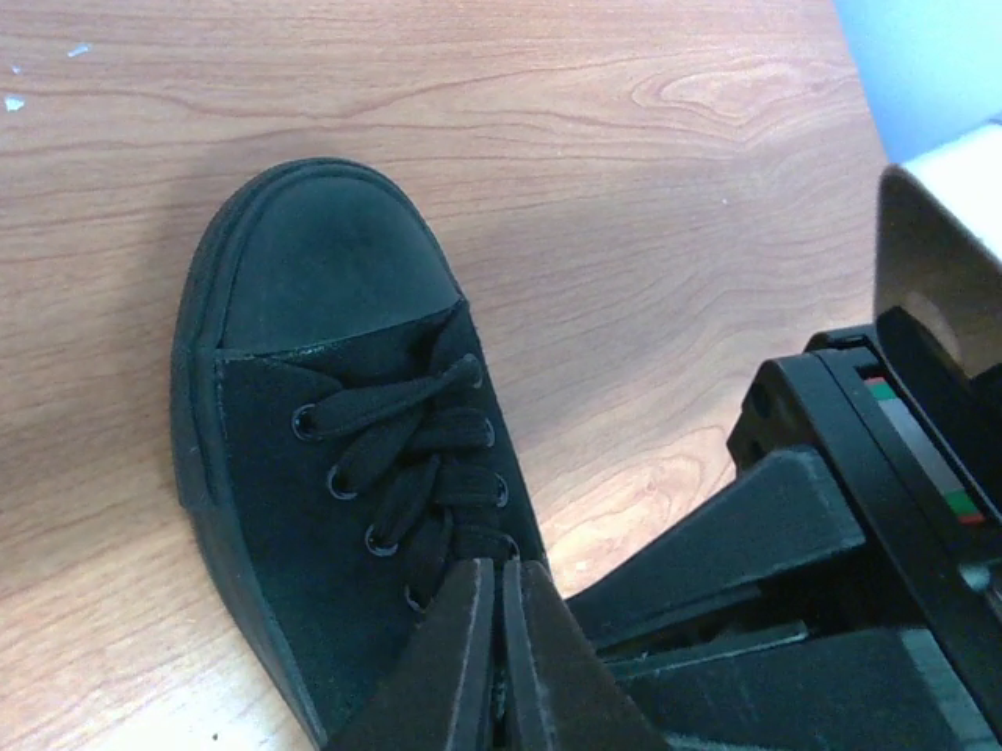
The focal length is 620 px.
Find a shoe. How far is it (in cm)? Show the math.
Position in the image: (346, 465)
Edge pixels: (181, 504), (489, 379)
Apparent size = √((489 - 181)² + (504 - 379)²) = 332 px
True size ≈ 8.4 cm
Depth = focal length · true size / apparent size = 620 · 8.4 / 332 = 15.7 cm
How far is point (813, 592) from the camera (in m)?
0.108
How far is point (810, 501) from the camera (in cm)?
10.0
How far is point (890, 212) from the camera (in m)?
0.071
